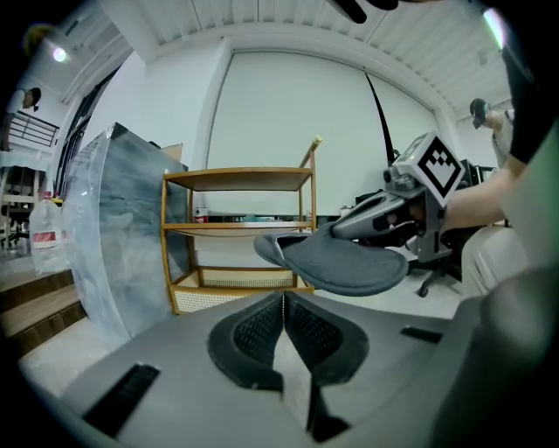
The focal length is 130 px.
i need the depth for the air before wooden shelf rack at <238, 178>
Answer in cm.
about 54.6cm
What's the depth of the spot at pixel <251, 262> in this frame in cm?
about 78.8cm
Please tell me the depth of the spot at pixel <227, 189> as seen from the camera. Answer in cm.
about 73.5cm
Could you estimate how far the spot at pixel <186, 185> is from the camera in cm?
about 59.7cm
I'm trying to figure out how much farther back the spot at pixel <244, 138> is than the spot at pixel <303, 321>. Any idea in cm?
about 84.1cm
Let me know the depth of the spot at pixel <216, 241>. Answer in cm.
about 75.9cm
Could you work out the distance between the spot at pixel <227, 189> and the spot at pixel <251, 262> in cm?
about 46.6cm
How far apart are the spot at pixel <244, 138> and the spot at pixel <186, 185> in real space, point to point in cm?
about 60.4cm
